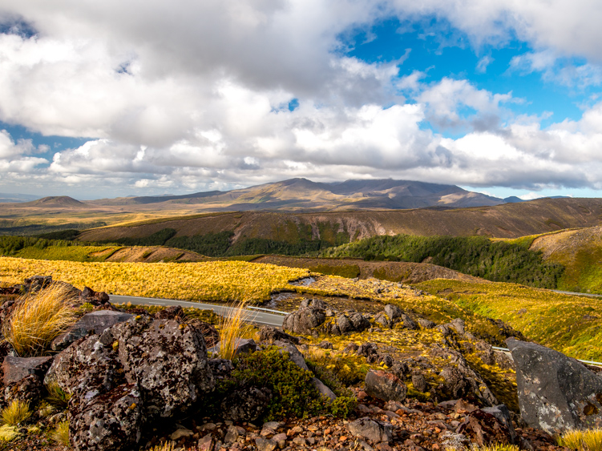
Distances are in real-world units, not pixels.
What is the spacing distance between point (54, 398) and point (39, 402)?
0.81 ft

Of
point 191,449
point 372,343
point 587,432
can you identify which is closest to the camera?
point 191,449

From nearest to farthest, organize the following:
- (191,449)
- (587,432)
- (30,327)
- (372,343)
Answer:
(191,449) → (587,432) → (30,327) → (372,343)

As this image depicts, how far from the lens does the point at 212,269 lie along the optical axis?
104 ft

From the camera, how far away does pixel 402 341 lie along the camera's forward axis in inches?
531

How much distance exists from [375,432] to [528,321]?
108ft

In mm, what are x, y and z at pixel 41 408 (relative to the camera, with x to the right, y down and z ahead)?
(-4483, 3211, 6387)

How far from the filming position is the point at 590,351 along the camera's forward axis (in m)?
21.6

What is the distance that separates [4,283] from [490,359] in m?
22.3

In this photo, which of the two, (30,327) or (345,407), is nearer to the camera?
(345,407)

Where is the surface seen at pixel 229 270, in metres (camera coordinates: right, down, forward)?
(-6.20, 4.08, 31.41)

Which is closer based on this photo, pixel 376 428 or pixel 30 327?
pixel 376 428

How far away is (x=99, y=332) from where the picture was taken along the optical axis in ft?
26.5

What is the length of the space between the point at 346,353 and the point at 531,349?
16.4ft

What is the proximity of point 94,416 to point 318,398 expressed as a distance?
3799 mm

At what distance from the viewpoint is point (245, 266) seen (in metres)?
34.1

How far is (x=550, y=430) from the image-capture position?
726cm

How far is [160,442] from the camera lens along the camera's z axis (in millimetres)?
5470

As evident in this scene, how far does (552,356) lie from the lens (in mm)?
7710

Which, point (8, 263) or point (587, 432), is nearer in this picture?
point (587, 432)

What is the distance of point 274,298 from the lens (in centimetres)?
2263

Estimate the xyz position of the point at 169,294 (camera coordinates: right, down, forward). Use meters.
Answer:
(-8.06, 4.35, 22.26)

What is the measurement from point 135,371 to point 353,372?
5.14 meters
